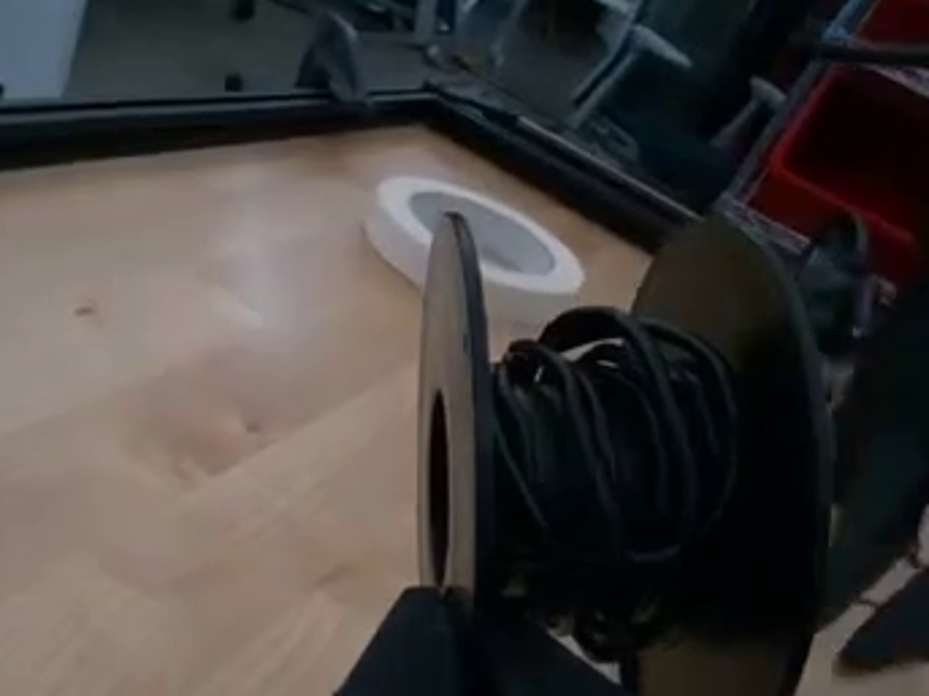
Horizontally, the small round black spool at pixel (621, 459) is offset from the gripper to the right.
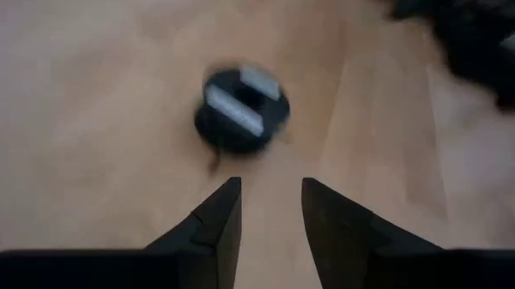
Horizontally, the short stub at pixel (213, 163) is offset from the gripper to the left.
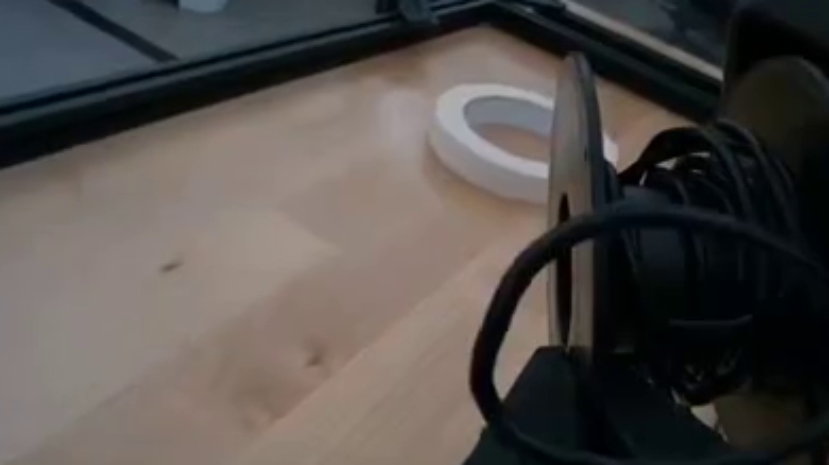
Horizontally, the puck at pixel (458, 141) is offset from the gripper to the left.
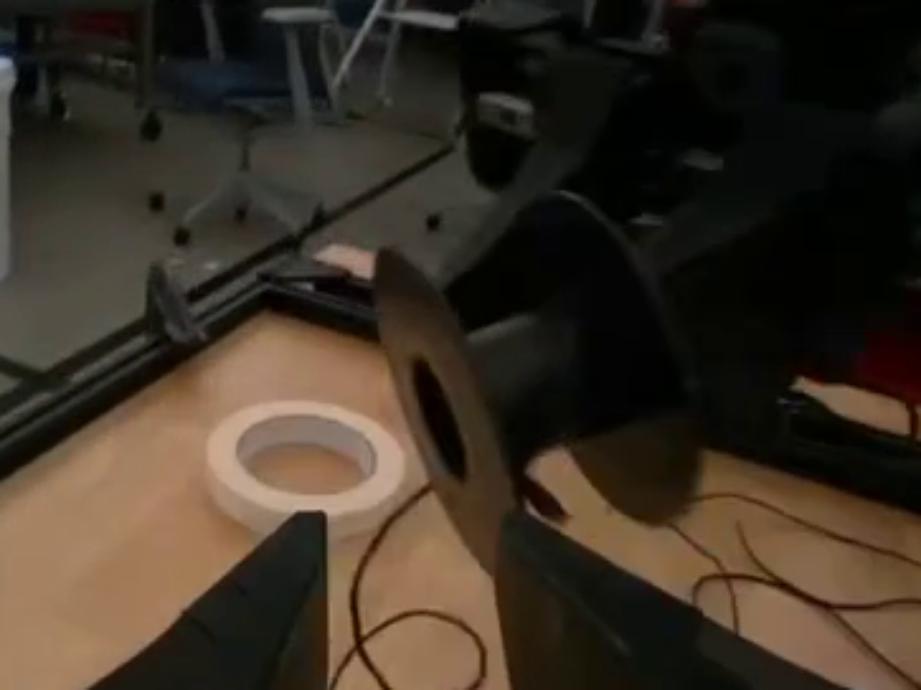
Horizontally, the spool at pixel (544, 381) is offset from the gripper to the right.
